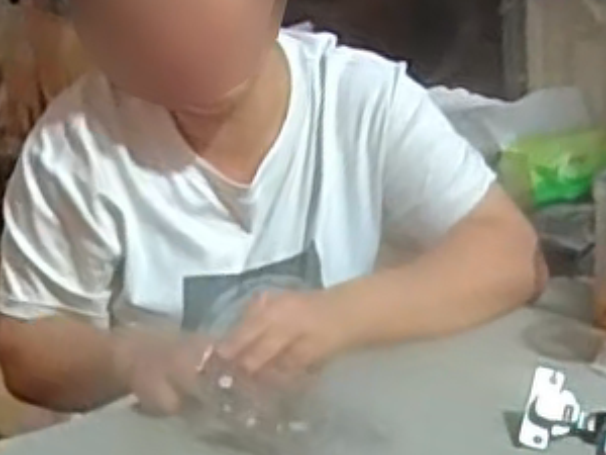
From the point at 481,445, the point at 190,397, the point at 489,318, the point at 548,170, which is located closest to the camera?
the point at 481,445

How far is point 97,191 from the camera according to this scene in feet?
3.540

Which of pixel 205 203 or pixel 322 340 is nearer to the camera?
pixel 322 340

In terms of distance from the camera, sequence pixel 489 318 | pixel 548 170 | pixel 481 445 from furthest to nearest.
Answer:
pixel 548 170 → pixel 489 318 → pixel 481 445

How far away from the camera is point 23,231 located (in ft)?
3.600

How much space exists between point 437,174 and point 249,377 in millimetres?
314

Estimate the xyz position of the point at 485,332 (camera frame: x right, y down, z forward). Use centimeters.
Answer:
(16.7, 9.6, 104.4)

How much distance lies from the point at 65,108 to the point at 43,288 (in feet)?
0.556

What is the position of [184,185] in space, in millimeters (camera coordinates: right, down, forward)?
(-111, -40, 1106)

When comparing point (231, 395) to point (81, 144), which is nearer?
point (231, 395)

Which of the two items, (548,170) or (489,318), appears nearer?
(489,318)

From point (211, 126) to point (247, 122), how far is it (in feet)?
0.144

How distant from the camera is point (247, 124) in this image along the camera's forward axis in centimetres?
109.7

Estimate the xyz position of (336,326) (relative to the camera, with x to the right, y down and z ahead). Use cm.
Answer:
(2.8, 8.1, 94.8)

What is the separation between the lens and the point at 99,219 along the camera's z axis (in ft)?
3.548

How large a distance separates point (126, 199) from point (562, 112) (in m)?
0.557

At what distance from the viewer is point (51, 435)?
907 millimetres

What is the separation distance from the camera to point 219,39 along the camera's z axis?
1.055m

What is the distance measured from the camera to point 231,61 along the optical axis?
3.525 feet

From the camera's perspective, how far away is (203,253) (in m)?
1.120

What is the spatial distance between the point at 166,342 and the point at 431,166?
32.0cm

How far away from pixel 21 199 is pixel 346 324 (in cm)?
34.5

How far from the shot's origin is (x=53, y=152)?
1073mm
